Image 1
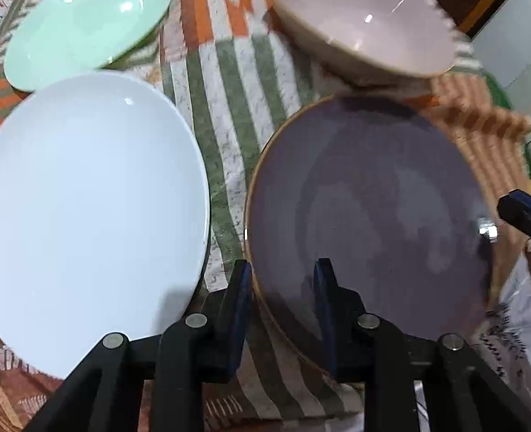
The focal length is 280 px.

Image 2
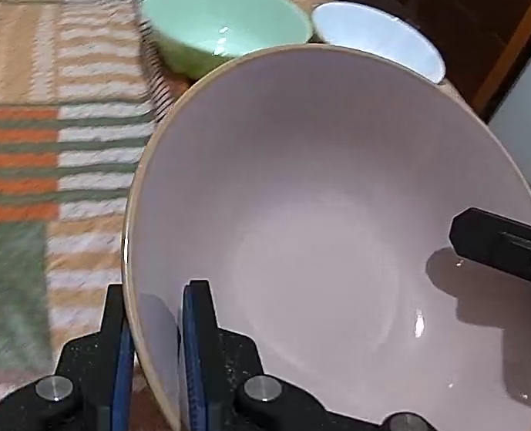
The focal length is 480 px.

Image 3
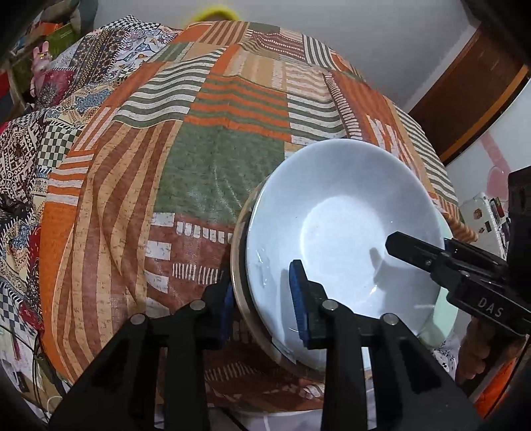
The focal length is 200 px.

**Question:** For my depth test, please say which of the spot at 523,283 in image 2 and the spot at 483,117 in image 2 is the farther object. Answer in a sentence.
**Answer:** The spot at 483,117 in image 2 sits farther back.

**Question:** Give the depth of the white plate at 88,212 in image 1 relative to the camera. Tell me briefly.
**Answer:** Maybe 5.9 inches.

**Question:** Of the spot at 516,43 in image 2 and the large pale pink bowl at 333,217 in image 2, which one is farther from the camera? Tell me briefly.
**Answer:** The spot at 516,43 in image 2.

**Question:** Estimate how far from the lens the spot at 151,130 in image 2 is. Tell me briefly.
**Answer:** Looks like 13.6 inches.

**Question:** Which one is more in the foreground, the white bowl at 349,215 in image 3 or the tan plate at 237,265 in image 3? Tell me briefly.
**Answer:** The tan plate, it seems.

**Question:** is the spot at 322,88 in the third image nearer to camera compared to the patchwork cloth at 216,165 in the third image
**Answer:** no

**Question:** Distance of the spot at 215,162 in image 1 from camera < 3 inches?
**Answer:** no

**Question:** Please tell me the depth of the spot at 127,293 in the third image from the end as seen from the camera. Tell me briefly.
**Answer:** Depth: 5.3 inches.

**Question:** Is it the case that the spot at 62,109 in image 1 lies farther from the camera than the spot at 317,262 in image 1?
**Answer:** yes

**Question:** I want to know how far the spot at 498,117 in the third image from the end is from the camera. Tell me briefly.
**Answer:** About 7.0 inches from the camera.

